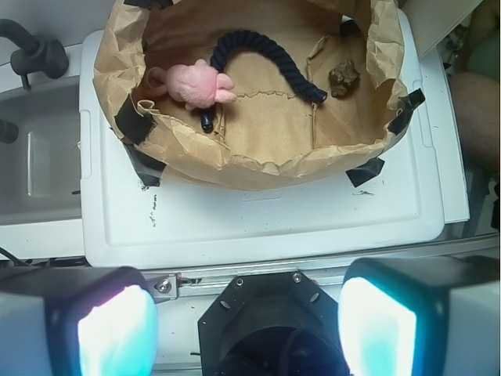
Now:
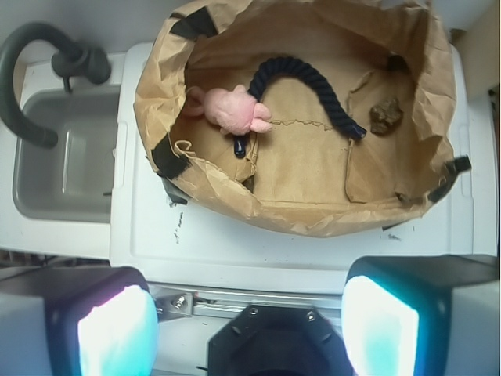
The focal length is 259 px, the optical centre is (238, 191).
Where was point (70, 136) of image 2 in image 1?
[31, 138]
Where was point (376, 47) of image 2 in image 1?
[328, 15]
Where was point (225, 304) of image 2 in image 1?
[210, 281]
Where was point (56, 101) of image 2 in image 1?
[15, 100]
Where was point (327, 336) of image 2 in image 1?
[315, 296]
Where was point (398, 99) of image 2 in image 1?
[353, 60]
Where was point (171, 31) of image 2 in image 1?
[125, 2]
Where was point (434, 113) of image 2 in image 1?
[386, 60]
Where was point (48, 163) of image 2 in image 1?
[12, 166]
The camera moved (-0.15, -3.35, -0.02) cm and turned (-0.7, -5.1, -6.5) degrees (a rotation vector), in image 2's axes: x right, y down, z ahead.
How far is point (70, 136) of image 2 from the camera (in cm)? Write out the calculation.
Match in image 1: (31, 138)
Lens distortion: too large to triangulate
Depth by eye ≈ 40.8 cm
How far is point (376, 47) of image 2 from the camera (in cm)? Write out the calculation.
Match in image 1: (328, 15)
Lens distortion: too large to triangulate
Depth by eye ≈ 27.1 cm
